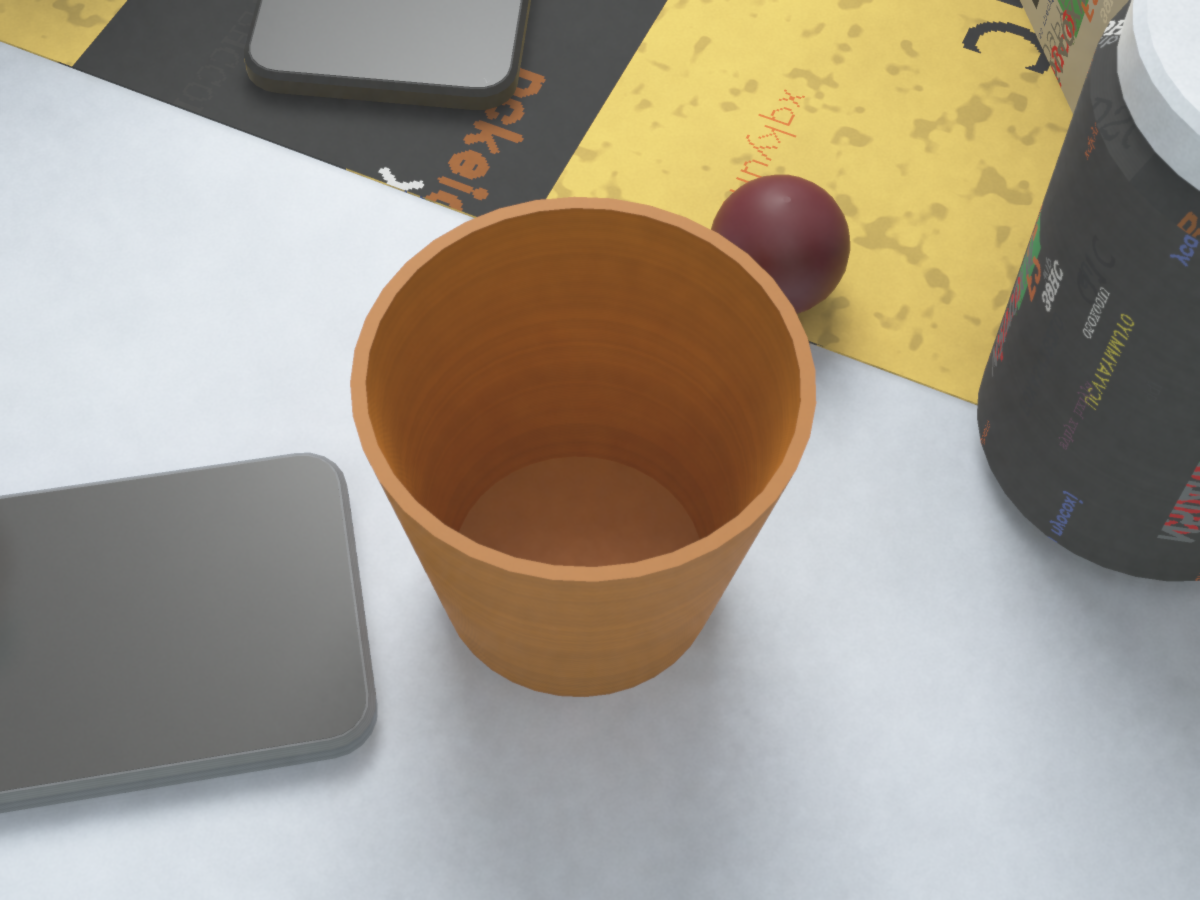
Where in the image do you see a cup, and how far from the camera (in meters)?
[582, 430], 0.433 meters

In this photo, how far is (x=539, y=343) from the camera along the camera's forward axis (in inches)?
16.16

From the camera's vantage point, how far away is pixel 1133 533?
40.9 cm

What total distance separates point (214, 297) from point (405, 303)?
0.358 ft

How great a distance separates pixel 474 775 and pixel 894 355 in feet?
0.493

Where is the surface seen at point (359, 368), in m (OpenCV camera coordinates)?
(-0.047, -0.016, 0.361)

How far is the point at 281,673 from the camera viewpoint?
403 mm

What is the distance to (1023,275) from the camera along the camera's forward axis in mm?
403

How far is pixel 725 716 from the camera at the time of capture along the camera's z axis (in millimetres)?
409

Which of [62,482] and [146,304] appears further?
[146,304]

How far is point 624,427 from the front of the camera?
1.410ft

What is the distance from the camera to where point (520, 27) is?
0.508m

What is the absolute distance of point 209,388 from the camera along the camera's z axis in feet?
1.484

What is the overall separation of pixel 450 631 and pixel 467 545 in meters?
0.082

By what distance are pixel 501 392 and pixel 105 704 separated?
0.358 feet

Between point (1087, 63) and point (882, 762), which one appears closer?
point (882, 762)

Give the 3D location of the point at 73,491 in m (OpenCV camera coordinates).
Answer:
(-0.121, 0.010, 0.426)

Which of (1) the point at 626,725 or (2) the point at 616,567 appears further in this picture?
(1) the point at 626,725
